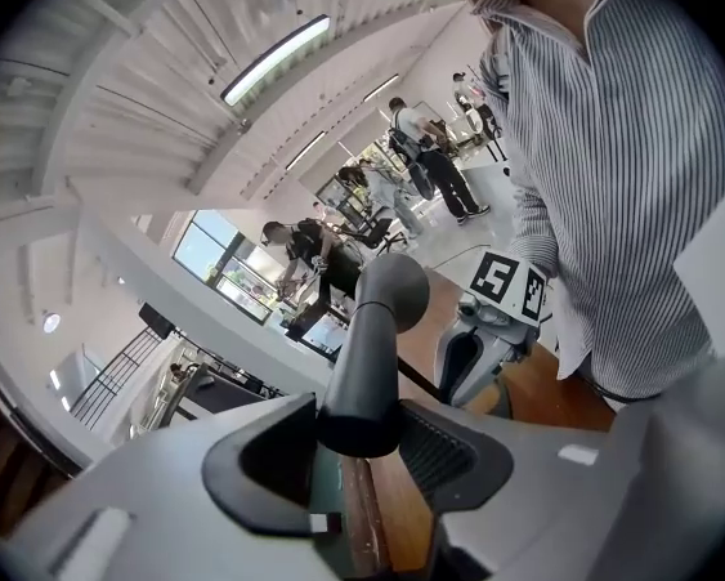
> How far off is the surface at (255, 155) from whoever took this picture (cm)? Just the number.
279.3
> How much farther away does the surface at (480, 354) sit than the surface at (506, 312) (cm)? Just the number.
2.9
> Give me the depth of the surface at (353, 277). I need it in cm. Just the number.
204.6
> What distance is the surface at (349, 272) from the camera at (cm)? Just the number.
201.3
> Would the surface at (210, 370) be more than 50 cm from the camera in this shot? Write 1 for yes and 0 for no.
1
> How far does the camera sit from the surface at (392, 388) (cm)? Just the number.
10.7
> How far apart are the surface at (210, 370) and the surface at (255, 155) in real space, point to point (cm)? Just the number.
350.6
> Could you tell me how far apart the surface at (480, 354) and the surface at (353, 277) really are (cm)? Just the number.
186.5
